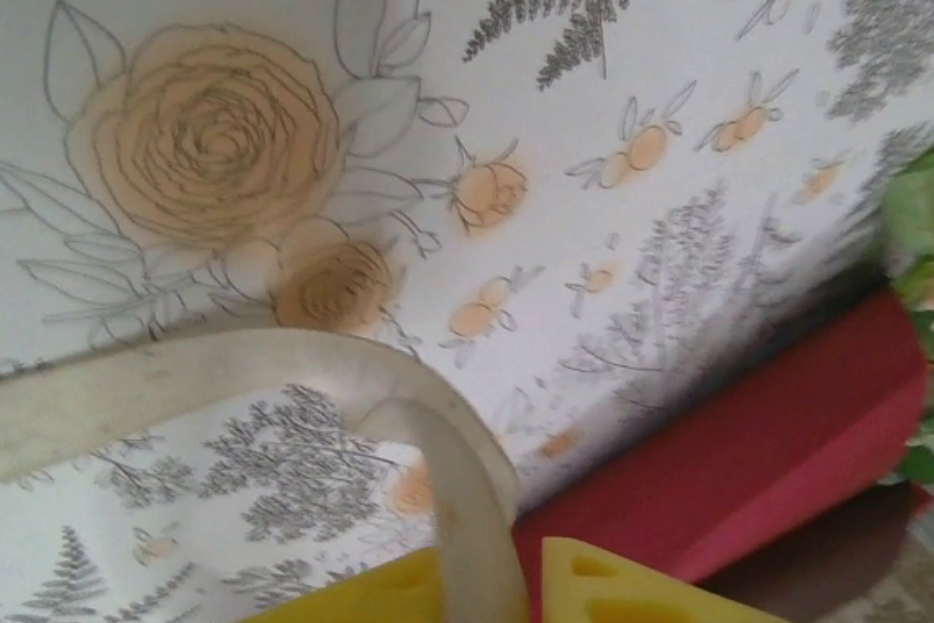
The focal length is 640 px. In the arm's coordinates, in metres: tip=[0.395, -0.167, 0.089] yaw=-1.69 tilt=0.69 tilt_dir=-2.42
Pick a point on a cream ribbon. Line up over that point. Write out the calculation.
Cream ribbon: pixel (35, 420)
Where the gripper would land: (308, 281)
Offset right in the image ≈ -0.057 m
Offset up in the image ≈ -0.007 m
Image right, in the arm's axes = (cos(yaw), sin(yaw)) = (cos(-1.69), sin(-1.69)) = (-0.119, -0.993)
Image up, in the arm's axes = (-sin(yaw), cos(yaw)) = (0.993, -0.119)
Move = offset right × image right + offset up × image up = -0.057 × (-0.119, -0.993) + (-0.007) × (0.993, -0.119) = (0.000, 0.057) m
Goal = tip + move = (0.395, -0.167) + (0.000, 0.057) = (0.395, -0.110) m
Distance to move = √(0.000² + 0.057²) = 0.057 m
Lined up already (within 0.02 m)? 0.057 ≥ 0.02, so no
